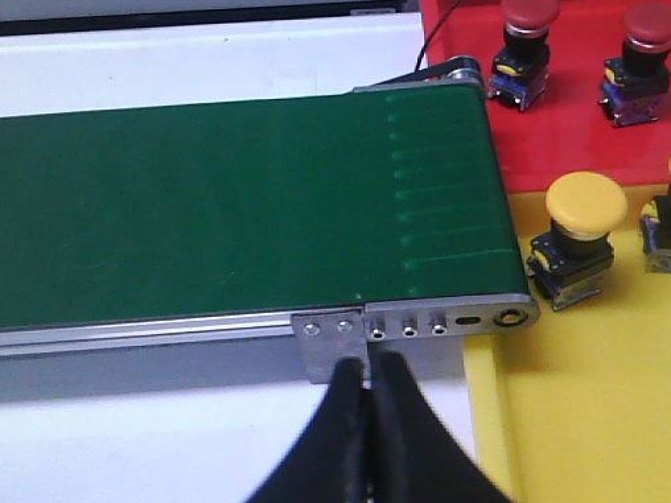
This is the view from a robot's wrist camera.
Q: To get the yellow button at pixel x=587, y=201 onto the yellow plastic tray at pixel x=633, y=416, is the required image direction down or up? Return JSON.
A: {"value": "down"}
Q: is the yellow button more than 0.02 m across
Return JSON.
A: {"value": true}
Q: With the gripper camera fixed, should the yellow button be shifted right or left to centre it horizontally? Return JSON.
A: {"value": "left"}
